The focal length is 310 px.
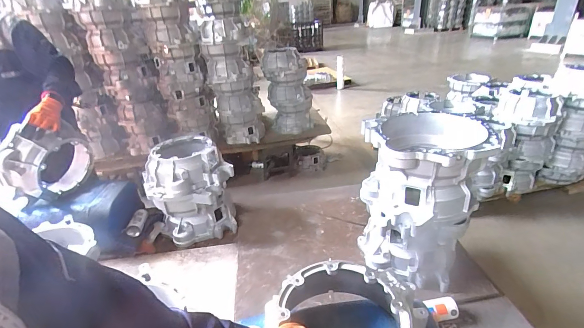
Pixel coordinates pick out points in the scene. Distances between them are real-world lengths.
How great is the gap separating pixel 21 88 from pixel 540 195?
3.050m

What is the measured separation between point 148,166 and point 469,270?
126.5 centimetres

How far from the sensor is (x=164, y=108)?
2281mm

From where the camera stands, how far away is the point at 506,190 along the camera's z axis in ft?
6.813

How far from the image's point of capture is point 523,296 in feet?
5.029

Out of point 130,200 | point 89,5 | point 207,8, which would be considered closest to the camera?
point 130,200

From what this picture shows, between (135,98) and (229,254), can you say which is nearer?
(229,254)

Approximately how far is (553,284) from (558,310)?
168 millimetres

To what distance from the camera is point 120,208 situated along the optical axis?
1.314m

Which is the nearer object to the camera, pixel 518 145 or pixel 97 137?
pixel 518 145

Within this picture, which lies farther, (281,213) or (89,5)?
(89,5)

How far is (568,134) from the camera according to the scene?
196.0 centimetres

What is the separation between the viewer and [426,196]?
89.0 centimetres

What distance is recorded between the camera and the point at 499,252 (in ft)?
5.802

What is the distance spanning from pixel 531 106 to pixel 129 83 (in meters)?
2.623

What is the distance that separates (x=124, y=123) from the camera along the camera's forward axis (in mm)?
2291

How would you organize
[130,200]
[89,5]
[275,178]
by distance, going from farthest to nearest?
[275,178]
[89,5]
[130,200]

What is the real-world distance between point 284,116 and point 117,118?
4.131 ft

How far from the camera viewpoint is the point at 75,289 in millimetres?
240

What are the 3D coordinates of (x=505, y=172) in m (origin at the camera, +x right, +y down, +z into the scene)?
(1.415, 0.054, 2.034)

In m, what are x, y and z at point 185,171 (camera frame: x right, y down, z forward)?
(-0.424, 0.028, 1.213)

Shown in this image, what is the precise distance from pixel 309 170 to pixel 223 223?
1.481 meters

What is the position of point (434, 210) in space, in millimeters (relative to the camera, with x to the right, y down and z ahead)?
(419, 138, 902)
